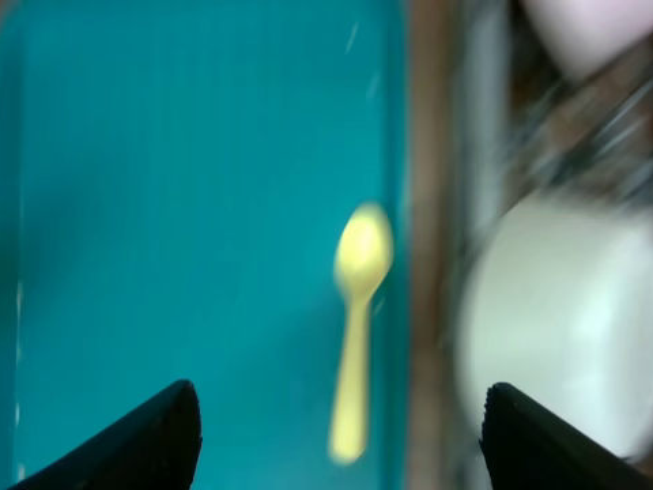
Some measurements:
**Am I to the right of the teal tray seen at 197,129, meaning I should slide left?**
yes

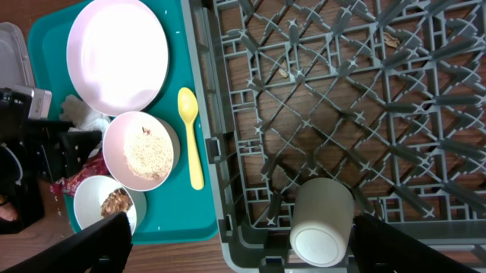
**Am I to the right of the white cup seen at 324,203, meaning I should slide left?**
no

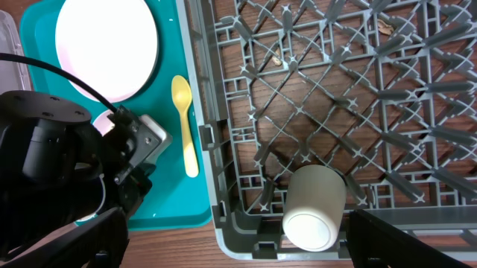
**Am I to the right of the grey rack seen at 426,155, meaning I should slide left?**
no

